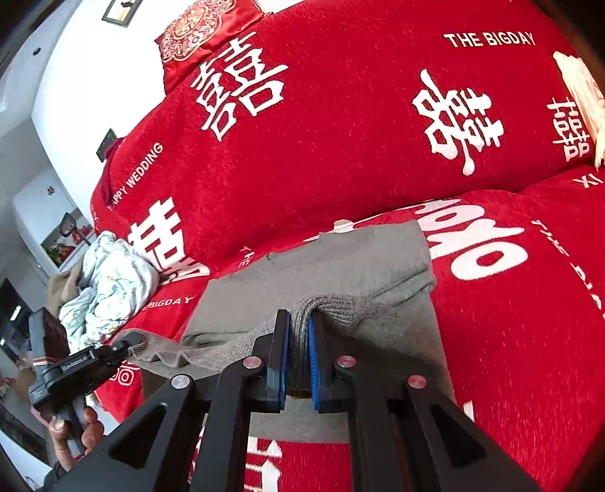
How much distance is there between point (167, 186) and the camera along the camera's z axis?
597 millimetres

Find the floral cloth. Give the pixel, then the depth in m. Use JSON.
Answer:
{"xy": [110, 280], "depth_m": 0.631}

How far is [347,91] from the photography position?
0.342 m

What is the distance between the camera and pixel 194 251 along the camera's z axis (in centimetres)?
61.5

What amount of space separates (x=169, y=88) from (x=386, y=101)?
598mm

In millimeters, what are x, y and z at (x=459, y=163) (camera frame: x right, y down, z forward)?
(295, -172, 319)

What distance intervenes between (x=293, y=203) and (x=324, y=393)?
0.418 meters

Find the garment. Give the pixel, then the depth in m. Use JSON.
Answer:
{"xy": [340, 260], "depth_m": 0.364}

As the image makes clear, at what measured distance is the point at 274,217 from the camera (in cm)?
48.3

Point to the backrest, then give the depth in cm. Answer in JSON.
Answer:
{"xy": [252, 139], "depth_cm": 43.3}

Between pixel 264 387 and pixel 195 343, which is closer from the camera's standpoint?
pixel 264 387

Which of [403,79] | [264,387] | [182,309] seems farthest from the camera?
[182,309]

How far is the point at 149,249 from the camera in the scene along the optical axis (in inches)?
27.77

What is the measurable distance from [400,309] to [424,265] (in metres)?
0.061

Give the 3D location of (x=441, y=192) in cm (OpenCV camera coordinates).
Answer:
(27.9, -12.9, 37.5)

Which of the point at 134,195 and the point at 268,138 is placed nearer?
the point at 268,138

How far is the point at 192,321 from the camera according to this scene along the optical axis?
39.6cm

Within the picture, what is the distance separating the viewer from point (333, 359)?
0.258 feet

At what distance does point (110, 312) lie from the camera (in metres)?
0.591

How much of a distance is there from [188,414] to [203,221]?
563mm
